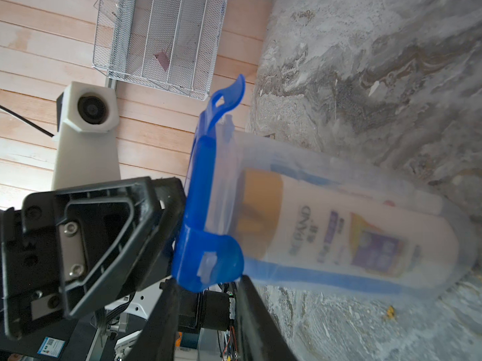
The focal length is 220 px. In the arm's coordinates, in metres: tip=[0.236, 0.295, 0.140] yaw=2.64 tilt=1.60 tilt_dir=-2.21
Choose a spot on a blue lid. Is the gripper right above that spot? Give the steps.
Blue lid: pixel (208, 262)
Going straight down, the gripper lands at: (478, 342)
Error right in the image ≈ 0.012 m, after correcting for the viewing angle (in raw pixels, the point is left of the landing spot)
Error up in the image ≈ 0.002 m
Image right, in the arm's axes = (cos(yaw), sin(yaw)) = (cos(2.64), sin(2.64)) = (-0.877, 0.481)
Image up, in the arm's axes = (-sin(yaw), cos(yaw)) = (-0.481, -0.877)
Move = error right · image right + error up · image up = 0.012 · (-0.877, 0.481) + 0.002 · (-0.481, -0.877) = (-0.011, 0.004) m
New position = tip + move = (0.236, 0.295) + (-0.011, 0.004) = (0.225, 0.299) m
Distance to move = √((-0.011)² + 0.004²) = 0.012 m
Lined up (within 0.02 m)? 0.012 < 0.02, so yes
